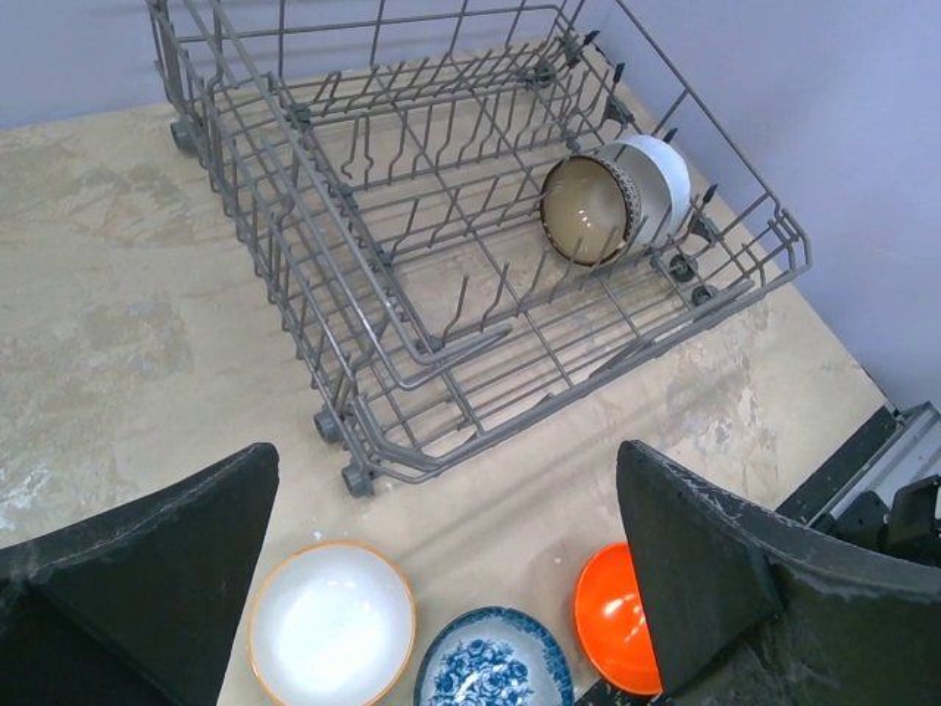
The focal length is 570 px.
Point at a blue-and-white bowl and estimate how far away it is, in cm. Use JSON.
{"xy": [494, 658], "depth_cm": 45.0}
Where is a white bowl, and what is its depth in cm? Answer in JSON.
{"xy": [331, 621], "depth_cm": 42.5}
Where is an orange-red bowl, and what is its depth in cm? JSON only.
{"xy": [612, 631], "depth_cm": 47.5}
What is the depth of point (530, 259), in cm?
64.6
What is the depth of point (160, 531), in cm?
9.2
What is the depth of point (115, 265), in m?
0.505
